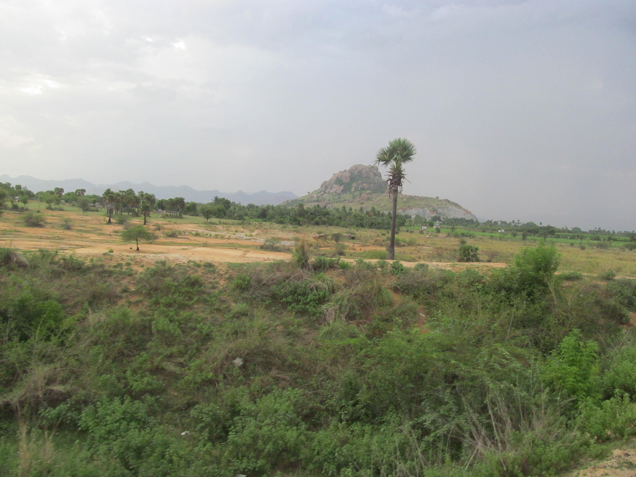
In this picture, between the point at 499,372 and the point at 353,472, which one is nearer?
the point at 353,472

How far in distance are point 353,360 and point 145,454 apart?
483 centimetres

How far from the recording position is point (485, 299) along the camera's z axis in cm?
1116

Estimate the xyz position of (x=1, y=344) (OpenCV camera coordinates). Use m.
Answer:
(-7.99, 2.68, 8.05)

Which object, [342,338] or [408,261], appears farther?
[408,261]

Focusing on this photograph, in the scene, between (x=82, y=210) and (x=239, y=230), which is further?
(x=82, y=210)

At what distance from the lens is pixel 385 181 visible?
63.8 ft

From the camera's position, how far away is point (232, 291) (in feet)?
38.0

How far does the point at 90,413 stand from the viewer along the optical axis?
6.61 meters

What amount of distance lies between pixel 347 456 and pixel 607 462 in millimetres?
3808

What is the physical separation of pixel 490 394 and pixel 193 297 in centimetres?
916

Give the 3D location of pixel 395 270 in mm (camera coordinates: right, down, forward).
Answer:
(3222, 1339, 13344)

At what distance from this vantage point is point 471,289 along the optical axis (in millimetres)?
11852

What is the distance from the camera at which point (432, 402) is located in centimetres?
672

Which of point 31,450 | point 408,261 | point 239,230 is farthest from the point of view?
point 239,230

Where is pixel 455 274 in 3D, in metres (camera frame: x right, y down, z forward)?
(5.60, 1.49, 13.04)

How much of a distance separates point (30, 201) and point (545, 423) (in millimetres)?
90457

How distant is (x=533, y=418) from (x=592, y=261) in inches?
848

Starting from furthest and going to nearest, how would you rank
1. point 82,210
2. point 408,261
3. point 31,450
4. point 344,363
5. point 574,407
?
1. point 82,210
2. point 408,261
3. point 344,363
4. point 574,407
5. point 31,450

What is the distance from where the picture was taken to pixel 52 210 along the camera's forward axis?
51875 millimetres

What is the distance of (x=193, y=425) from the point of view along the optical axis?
6914 millimetres

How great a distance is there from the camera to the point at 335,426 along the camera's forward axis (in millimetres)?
6750

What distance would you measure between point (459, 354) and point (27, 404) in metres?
9.40
